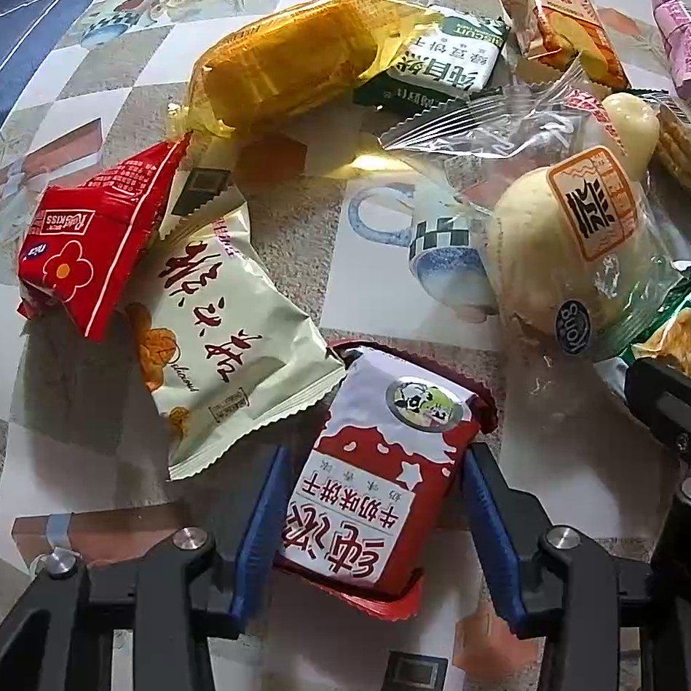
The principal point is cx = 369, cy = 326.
Output the position of the red packet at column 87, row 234 relative to the camera: x, y, z in millimetres, axes x forward, y left, z up.
(119, 90, 33)
Where in 3D space is the red-and-white biscuit pack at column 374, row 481, relative to the camera? Use the camera axes x forward, y left, z up and give the answer in millimetres.
(112, -1, -37)
